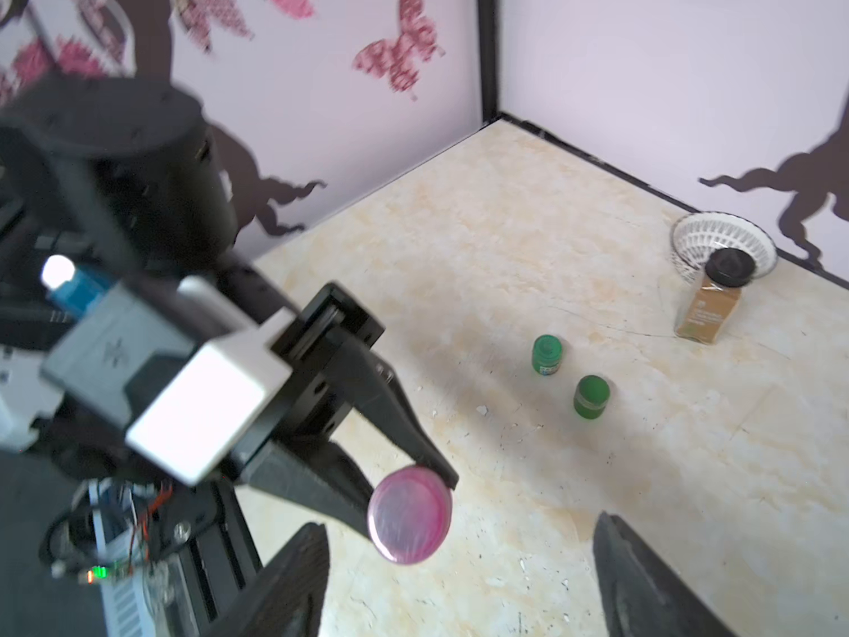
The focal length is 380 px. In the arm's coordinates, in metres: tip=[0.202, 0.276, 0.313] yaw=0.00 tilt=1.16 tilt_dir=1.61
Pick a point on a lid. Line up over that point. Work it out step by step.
Lid: at (408, 509)
Spot straight below the gripper: (493, 627)
Error right in the picture: about -0.027 m
Error up in the picture: about 0.022 m
Picture right, in the arm's axes = (cos(yaw), sin(yaw)) = (cos(0.00), sin(0.00)) = (1.000, 0.000)
Picture up, in the arm's axes = (-sin(yaw), cos(yaw)) = (0.000, 1.000)
Move = error right * picture right + error up * picture up = -0.027 * (1.000, 0.000) + 0.022 * (0.000, 1.000) = (-0.027, 0.022) m
Goal = tip + move = (0.202, 0.276) + (-0.027, 0.022) = (0.175, 0.298) m
Distance to move = sqrt((-0.027)^2 + 0.022^2) = 0.035 m
Lined up before moving (within 0.02 m)? 0.035 >= 0.02, so no
